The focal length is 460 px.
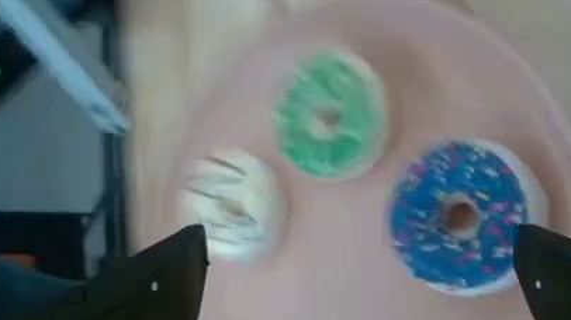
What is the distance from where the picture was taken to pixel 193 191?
0.726 ft

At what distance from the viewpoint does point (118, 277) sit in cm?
8.0

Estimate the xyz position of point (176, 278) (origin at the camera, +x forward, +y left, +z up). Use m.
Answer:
(0.090, 0.021, -0.023)

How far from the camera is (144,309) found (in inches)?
3.04

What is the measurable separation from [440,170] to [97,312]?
0.361 feet

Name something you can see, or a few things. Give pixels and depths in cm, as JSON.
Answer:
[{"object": "cream donut", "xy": [229, 202], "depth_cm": 20.4}, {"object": "blue sprinkled donut", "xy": [457, 218], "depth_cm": 14.1}, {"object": "green donut", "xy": [329, 124], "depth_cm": 17.5}]

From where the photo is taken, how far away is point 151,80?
30.1 centimetres

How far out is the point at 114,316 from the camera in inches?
2.72

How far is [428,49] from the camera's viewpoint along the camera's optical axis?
164mm

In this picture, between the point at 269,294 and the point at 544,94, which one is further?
the point at 269,294

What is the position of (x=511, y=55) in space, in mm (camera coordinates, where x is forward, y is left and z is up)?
(155, -79, 37)

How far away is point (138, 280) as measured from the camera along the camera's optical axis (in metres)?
0.078

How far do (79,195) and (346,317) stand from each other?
23.8 centimetres

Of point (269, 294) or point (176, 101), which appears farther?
point (176, 101)

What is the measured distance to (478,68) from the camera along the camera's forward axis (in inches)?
6.31

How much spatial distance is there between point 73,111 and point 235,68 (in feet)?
0.586

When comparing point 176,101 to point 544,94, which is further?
point 176,101

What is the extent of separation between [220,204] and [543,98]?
13.6 cm
